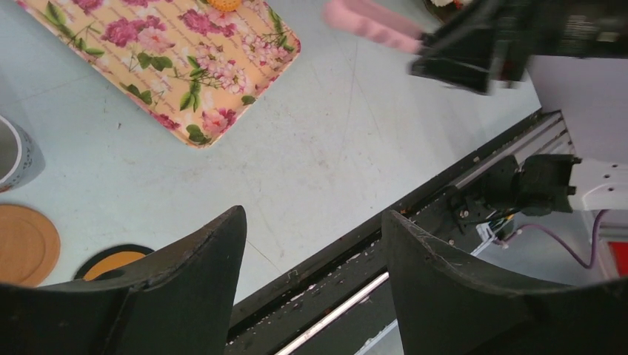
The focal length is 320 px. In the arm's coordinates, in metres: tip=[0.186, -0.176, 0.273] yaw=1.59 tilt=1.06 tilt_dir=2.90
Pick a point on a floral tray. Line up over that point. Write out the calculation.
Floral tray: at (192, 58)
Spot straight below the gripper: (224, 216)
Gap right in the picture ≈ -0.044 m
Gap up in the picture ≈ 0.192 m
Picture right, in the arm's axes = (cos(yaw), sin(yaw)) = (cos(1.59), sin(1.59)) = (-0.019, 1.000)
Picture up, in the arm's axes = (-sin(yaw), cos(yaw)) = (-1.000, -0.019)
Move = gap right · picture right + gap up · picture up = -0.044 · (-0.019, 1.000) + 0.192 · (-1.000, -0.019) = (-0.191, -0.048) m
New position = tip + move = (0.186, -0.176) + (-0.191, -0.048) = (-0.005, -0.224) m
Distance to move = √((-0.191)² + (-0.048)²) = 0.197 m
Lined up before the move (within 0.02 m)? 0.197 ≥ 0.02, so no
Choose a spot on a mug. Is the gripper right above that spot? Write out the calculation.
Mug: at (20, 154)
Spot straight below the gripper: (224, 216)
Gap right in the picture ≈ -0.170 m
Gap up in the picture ≈ 0.048 m
Picture right, in the arm's axes = (cos(yaw), sin(yaw)) = (cos(1.59), sin(1.59)) = (-0.019, 1.000)
Picture up, in the arm's axes = (-sin(yaw), cos(yaw)) = (-1.000, -0.019)
Move = gap right · picture right + gap up · picture up = -0.170 · (-0.019, 1.000) + 0.048 · (-1.000, -0.019) = (-0.045, -0.171) m
New position = tip + move = (0.186, -0.176) + (-0.045, -0.171) = (0.141, -0.347) m
Distance to move = √((-0.045)² + (-0.171)²) = 0.177 m
Lined up (within 0.02 m)? 0.177 ≥ 0.02, so no
